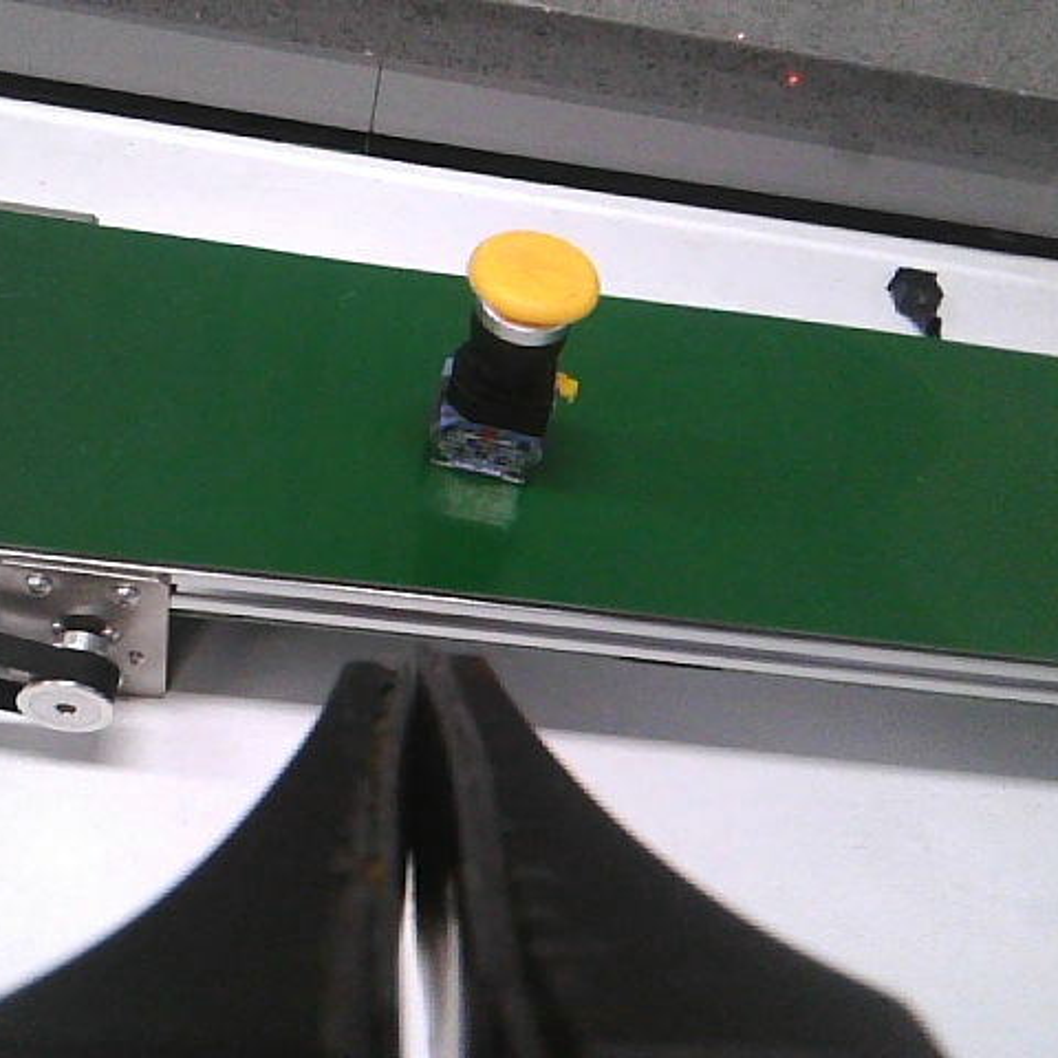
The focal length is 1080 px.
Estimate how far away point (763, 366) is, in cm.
40.8
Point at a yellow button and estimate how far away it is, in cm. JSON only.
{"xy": [530, 276], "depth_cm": 30.3}
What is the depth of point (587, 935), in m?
0.067
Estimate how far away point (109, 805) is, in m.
0.333
